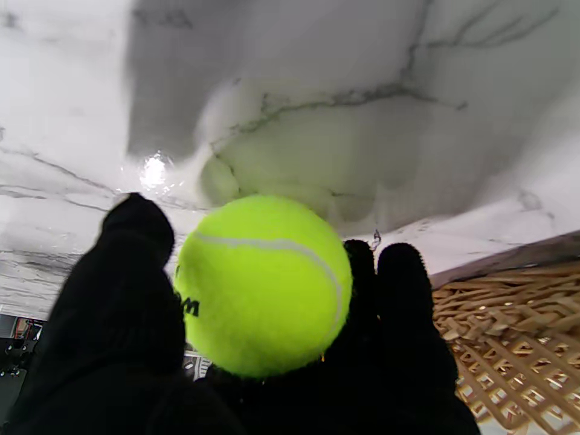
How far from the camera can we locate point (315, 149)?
10.0 cm

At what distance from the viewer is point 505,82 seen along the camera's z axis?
75mm

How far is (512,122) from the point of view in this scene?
8.5 cm

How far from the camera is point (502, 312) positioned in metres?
0.151

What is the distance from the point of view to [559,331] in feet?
0.428

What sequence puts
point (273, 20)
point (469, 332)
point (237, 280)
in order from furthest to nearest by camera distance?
1. point (469, 332)
2. point (237, 280)
3. point (273, 20)

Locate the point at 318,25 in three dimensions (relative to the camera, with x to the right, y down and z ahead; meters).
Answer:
(0.005, -0.037, 0.066)

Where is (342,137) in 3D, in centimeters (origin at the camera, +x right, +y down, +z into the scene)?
(1.5, -2.2, 9.4)

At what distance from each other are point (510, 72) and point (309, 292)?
0.066 meters

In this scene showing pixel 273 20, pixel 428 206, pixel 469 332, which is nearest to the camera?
pixel 273 20

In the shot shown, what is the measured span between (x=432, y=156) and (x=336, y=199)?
3.7 centimetres

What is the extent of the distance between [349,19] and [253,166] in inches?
2.18

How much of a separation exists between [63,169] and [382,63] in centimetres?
11.8

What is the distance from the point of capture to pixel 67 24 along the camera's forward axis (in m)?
0.069

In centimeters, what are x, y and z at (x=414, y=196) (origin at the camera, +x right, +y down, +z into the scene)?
(4.4, -0.7, 11.9)

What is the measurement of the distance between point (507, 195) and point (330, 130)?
67mm

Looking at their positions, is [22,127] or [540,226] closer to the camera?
[22,127]

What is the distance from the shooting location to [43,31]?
7.0cm

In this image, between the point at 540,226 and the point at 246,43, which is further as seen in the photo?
the point at 540,226

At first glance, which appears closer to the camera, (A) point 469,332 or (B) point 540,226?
(B) point 540,226

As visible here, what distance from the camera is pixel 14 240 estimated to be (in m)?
0.208

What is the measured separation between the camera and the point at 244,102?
0.279ft

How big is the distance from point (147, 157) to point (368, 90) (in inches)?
2.91
